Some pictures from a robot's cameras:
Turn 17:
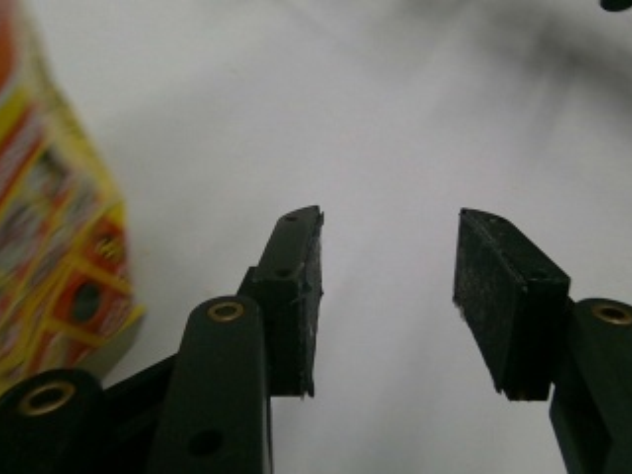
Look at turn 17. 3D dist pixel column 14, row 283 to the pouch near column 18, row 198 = 0.021 m.
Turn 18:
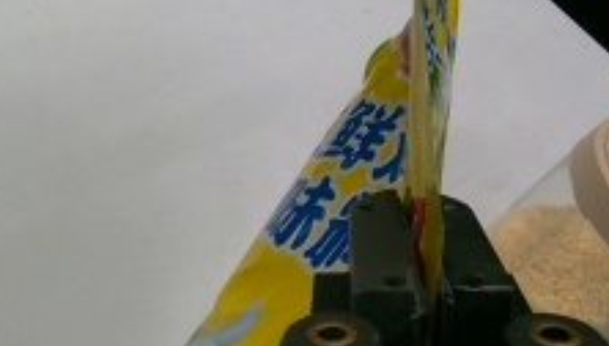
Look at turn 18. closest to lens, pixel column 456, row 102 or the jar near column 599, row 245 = The jar near column 599, row 245.
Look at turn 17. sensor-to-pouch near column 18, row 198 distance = 0.087 m.
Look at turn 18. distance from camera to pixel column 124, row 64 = 0.296 m.
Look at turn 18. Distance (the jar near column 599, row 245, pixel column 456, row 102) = 0.169 m.
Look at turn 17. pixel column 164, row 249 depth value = 0.173 m.
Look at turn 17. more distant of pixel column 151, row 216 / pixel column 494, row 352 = Pixel column 151, row 216.
